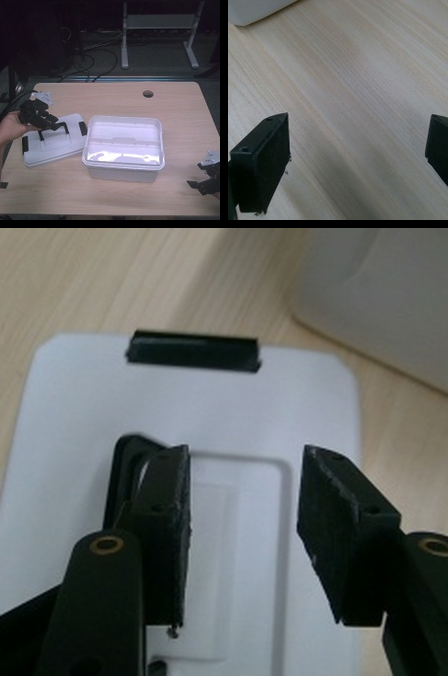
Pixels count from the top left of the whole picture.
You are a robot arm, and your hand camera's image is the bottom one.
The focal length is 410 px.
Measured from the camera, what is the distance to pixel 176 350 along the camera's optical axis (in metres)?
0.21

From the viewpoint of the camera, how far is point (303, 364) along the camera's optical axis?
213mm

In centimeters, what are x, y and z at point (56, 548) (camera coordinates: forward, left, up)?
(19.2, 8.0, -4.6)

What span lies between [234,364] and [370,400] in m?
0.09

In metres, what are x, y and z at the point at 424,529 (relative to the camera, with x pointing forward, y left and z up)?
(0.225, -0.110, -0.043)

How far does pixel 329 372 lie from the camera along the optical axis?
0.697 ft

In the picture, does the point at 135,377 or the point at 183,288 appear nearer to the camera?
the point at 135,377

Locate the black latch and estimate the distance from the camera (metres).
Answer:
[194,350], 0.212 metres

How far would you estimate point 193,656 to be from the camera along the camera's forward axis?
0.18 meters

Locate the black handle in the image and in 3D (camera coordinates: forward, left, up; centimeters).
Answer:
(126, 473), at (18.4, 4.5, -1.0)

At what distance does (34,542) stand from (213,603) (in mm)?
91

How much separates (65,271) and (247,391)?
147 millimetres

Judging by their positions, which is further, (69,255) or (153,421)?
(69,255)

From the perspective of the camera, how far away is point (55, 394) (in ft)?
0.68

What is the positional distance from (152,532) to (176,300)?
209 millimetres

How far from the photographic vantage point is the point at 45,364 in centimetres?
20.9

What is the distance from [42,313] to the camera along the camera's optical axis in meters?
0.25

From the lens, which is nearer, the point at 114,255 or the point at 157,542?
the point at 157,542

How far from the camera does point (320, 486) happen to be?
9.3 centimetres
